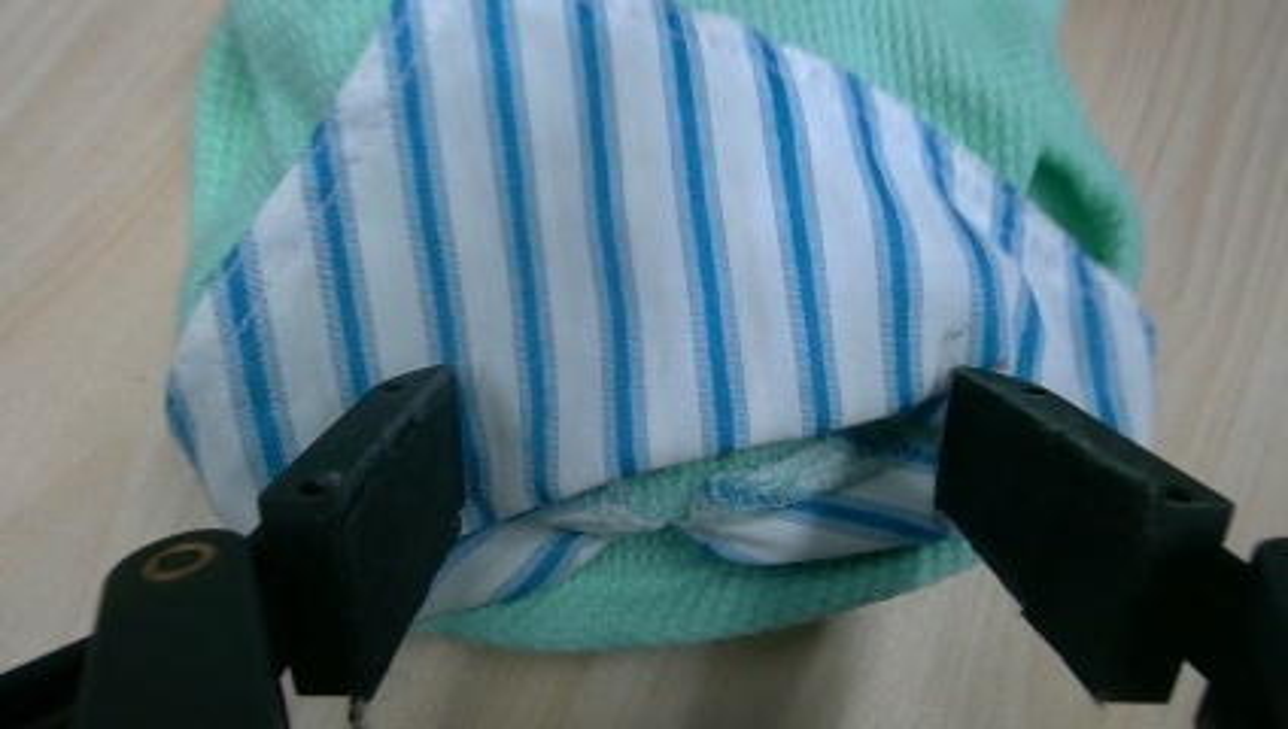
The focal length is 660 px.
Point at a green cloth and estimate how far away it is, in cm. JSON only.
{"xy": [958, 53], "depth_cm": 9.7}
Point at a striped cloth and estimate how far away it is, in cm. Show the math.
Position in the image: (606, 208)
Edge pixels: (183, 342), (1043, 217)
Size in the image = √((1043 − 183)² + (342 − 217)²) = 869 px
True size ≈ 12.0 cm
Distance = focal length × true size / size in the image = 660 × 12.0 / 869 = 9.1 cm
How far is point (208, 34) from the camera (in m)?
0.132
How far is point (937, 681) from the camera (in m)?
0.115
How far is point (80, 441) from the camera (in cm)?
11.3
